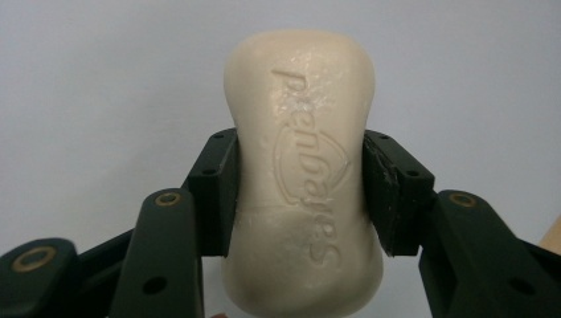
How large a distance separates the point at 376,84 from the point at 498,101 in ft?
0.260

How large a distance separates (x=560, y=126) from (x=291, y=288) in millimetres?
209

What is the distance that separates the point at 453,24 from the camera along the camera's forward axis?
0.183 metres

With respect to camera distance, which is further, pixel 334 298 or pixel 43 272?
pixel 334 298

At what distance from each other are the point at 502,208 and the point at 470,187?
0.022 meters

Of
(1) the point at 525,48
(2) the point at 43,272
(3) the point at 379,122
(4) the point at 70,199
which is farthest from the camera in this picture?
(1) the point at 525,48

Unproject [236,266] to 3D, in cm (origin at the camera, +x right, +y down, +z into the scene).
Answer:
(-1.1, 2.9, 7.6)

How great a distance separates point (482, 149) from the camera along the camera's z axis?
0.167m

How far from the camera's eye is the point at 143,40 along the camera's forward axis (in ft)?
0.509

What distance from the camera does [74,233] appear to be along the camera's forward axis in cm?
13.1

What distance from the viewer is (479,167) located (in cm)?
16.4

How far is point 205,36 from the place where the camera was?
16.0 cm

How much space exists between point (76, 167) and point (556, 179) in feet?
0.868

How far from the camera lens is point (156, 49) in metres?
0.155

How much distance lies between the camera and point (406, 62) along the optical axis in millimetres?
172

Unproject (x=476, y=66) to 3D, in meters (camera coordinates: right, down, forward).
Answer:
(0.125, -0.058, 0.179)

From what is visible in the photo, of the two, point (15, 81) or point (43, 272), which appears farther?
point (15, 81)

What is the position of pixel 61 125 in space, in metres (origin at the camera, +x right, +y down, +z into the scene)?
(-0.108, -0.016, 0.141)

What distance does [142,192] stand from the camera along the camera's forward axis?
13.8cm

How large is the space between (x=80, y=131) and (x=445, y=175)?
0.638 ft

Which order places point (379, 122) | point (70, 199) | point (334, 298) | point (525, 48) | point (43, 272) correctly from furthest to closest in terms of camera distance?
point (525, 48)
point (379, 122)
point (70, 199)
point (334, 298)
point (43, 272)

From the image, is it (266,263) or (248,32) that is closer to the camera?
(266,263)

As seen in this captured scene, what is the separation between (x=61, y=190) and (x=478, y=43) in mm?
252
